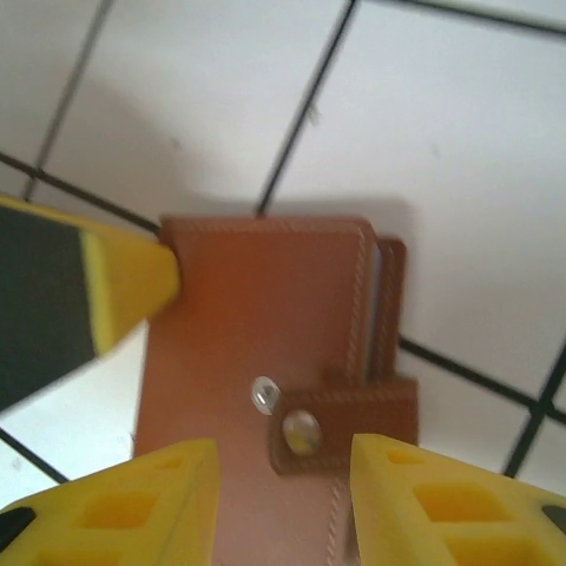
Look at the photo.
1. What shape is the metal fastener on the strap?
The metal fastener is round.
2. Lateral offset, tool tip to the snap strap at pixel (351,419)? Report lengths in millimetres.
Right by 18 mm
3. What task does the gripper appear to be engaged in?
Possibly picking up or opening an item
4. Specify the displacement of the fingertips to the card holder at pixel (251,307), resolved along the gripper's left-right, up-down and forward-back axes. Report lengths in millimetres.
Left by 9 mm; up by 5 mm; forward by 53 mm
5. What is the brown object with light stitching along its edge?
It appears to be a leather-look wallet or a similar small case.
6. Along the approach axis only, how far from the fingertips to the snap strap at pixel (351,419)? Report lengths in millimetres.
25 mm
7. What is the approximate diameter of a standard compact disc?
A standard compact disc is approximately 12 centimetres in diameter.
